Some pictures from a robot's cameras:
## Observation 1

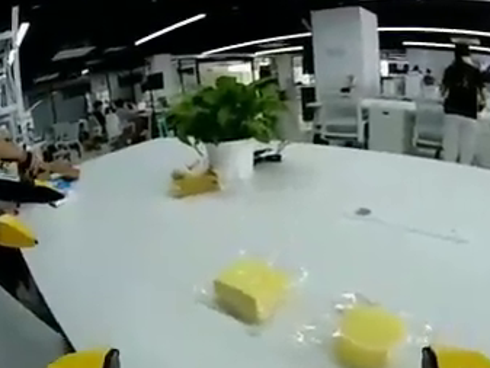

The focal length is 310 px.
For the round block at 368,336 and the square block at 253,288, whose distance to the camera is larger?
the square block
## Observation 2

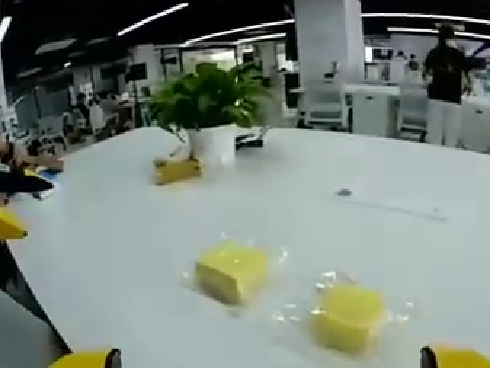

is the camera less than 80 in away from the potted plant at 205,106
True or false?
true
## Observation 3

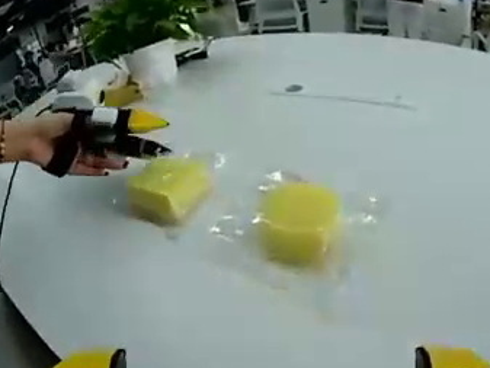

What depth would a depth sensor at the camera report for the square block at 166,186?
approx. 13.7 in
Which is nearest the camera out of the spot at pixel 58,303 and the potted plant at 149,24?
the spot at pixel 58,303
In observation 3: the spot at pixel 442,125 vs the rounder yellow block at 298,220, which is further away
the spot at pixel 442,125
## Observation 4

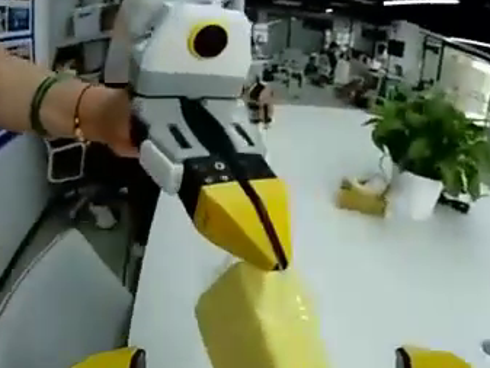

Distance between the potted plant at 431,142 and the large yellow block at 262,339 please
approx. 25.8 in
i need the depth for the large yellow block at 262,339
approx. 5.3 in
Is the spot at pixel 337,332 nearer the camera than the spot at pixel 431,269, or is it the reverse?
the spot at pixel 337,332
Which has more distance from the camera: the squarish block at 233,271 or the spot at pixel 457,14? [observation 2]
the spot at pixel 457,14
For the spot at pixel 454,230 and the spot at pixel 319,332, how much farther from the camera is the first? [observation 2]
approx. 5.9 in
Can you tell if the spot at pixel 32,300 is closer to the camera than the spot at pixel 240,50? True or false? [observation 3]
true
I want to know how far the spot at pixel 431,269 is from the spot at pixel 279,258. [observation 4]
approx. 22.7 in
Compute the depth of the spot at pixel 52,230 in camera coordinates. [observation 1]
approx. 30.2 in
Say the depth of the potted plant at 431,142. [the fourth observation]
approx. 24.0 in
